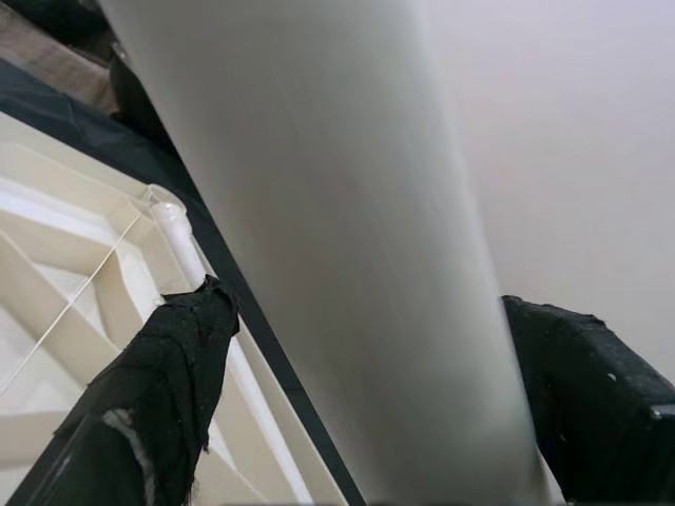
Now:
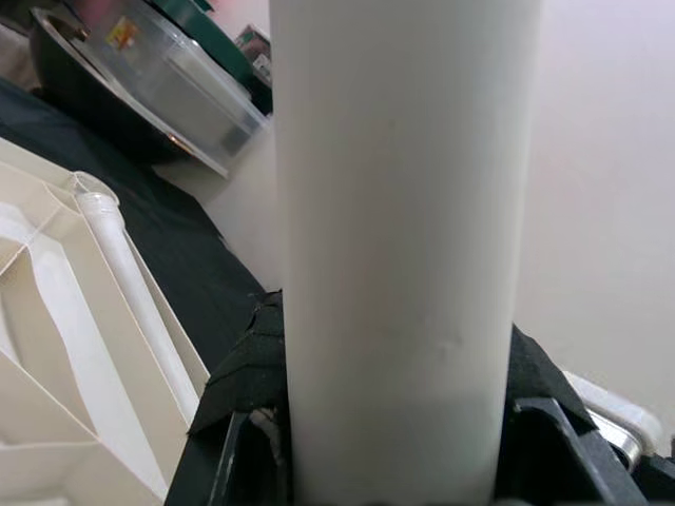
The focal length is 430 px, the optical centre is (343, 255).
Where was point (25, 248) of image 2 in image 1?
[113, 251]
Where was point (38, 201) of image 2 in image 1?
[121, 211]
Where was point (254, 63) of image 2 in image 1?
hidden
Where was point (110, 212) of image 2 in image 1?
[179, 219]
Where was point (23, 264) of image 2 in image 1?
[112, 264]
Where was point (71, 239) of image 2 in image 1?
[147, 244]
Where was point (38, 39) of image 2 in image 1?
[116, 70]
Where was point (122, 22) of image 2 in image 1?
hidden
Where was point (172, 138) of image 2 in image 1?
hidden
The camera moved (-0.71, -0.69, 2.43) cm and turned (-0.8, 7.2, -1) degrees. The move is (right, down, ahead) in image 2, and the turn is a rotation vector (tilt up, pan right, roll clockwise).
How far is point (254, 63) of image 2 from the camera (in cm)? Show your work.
Match in image 1: hidden, so can't triangulate
Estimated depth ≈ 95.5 cm
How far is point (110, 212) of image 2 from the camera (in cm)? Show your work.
Match in image 1: (179, 219)
Lens distortion: small
With the camera's turn undone = (179, 219) rotated by (0.8, -7.2, 1) degrees = (114, 207)
Shift in y = 207 - 212 = -5 px, too small to triangulate
Estimated depth ≈ 42.9 cm
